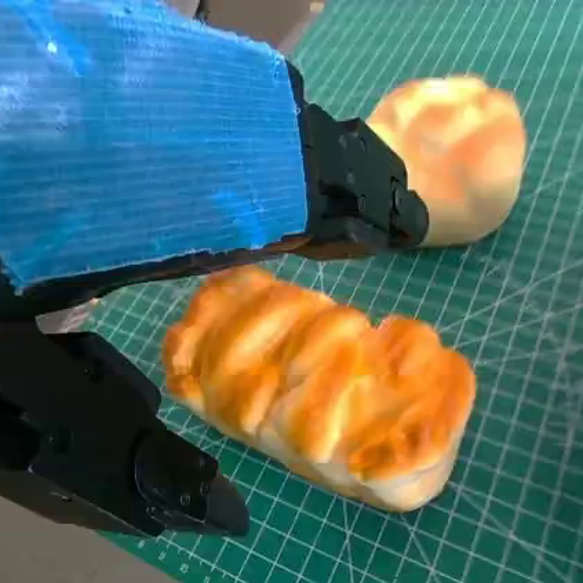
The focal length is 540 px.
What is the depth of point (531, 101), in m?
0.278
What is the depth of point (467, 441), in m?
0.192
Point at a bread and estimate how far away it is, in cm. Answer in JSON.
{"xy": [360, 405], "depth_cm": 16.6}
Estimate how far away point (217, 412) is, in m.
0.188
